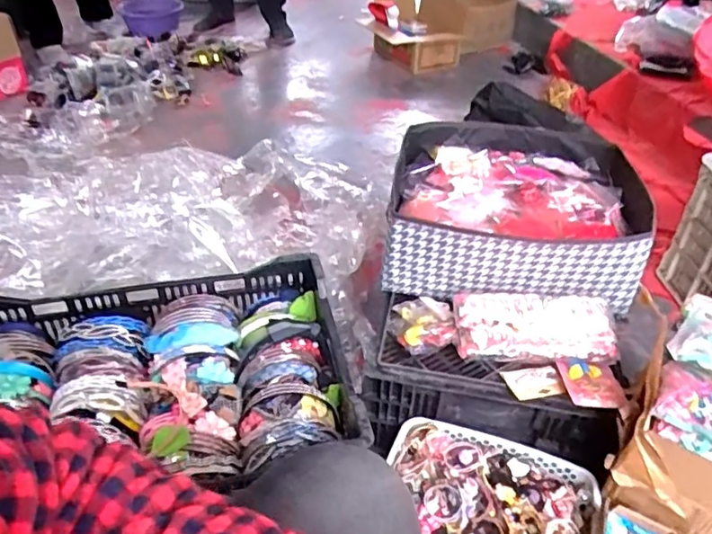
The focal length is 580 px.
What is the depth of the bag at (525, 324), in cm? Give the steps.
Edges: (455, 327), (614, 329)
Physical size ≈ 24.1 cm
Apparent size = √((614 - 455)² + (329 - 327)²) = 159 px
Depth = focal length × physical size / apparent size = 580 × 24.1 / 159 = 87.9 cm
